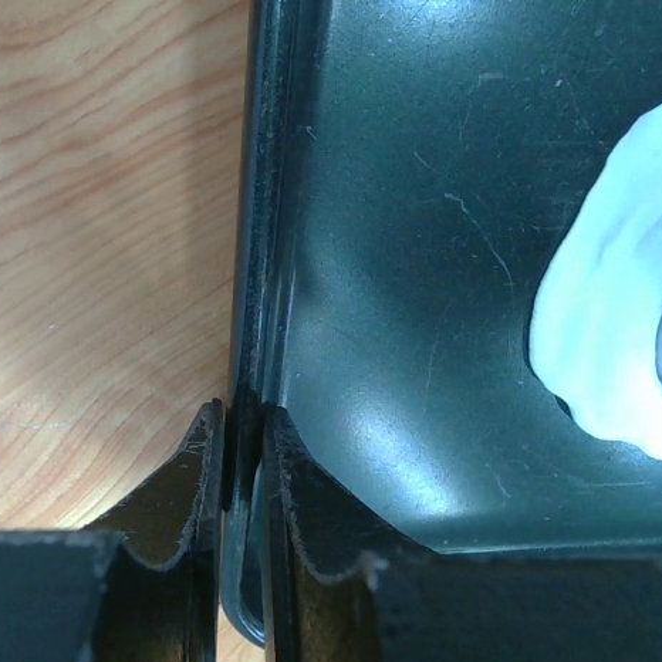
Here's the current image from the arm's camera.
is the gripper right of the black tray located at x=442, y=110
no

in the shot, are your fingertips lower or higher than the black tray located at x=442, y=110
lower

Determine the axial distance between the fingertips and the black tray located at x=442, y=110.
1.4 inches

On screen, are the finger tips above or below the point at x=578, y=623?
above

